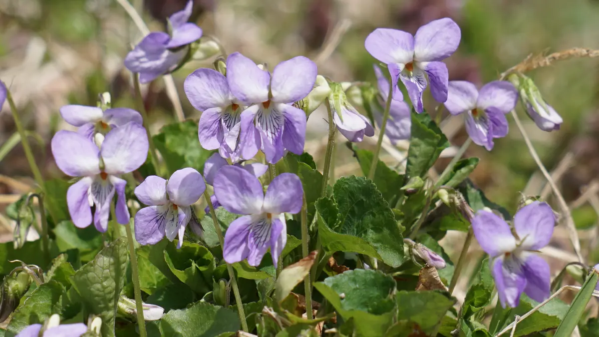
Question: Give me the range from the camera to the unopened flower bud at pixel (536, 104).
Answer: 247 mm

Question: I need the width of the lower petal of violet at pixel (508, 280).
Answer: 7 mm

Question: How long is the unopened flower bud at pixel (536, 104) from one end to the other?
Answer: 19 mm

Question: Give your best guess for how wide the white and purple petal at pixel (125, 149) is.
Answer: 10 mm

